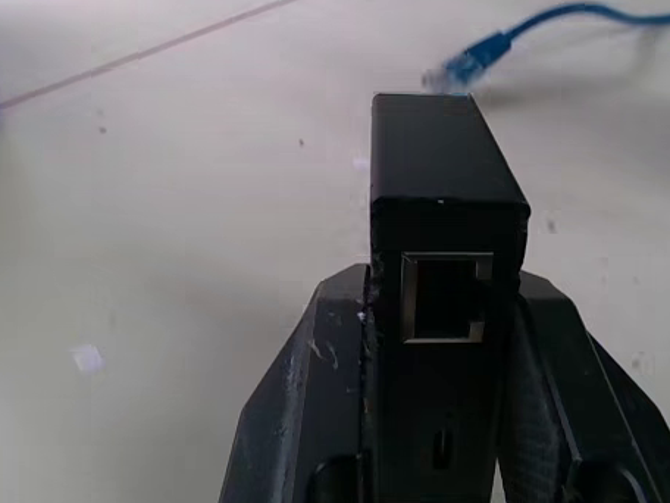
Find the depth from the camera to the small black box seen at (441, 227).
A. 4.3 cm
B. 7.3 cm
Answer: B
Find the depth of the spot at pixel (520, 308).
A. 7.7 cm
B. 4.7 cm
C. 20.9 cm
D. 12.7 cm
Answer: A
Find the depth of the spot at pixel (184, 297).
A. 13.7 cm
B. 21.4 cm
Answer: A
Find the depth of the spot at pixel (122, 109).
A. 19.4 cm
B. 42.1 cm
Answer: A
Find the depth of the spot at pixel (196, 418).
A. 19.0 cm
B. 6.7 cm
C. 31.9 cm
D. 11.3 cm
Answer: D
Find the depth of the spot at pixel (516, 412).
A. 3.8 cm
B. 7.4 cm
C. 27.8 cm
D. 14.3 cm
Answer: B
